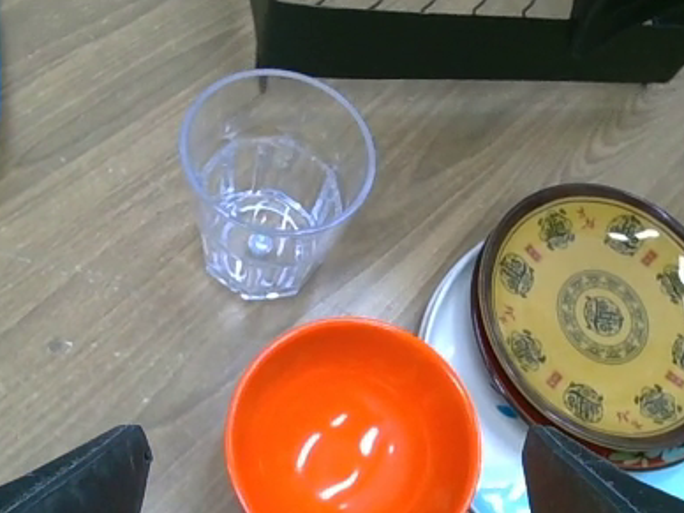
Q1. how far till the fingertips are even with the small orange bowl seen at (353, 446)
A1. 3.6 in

